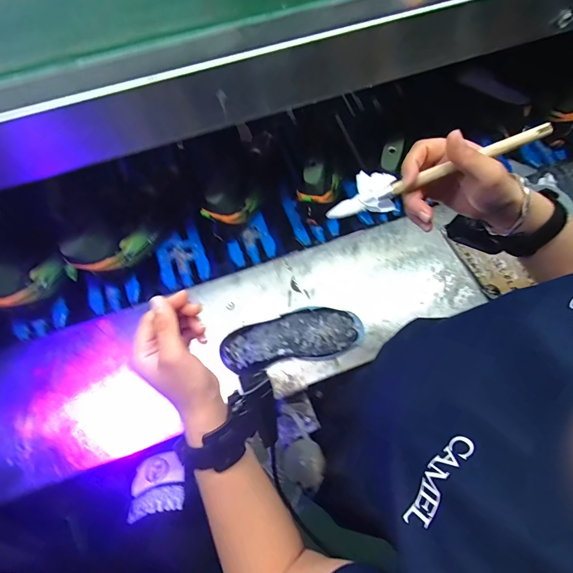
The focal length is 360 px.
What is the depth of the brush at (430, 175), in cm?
32.1
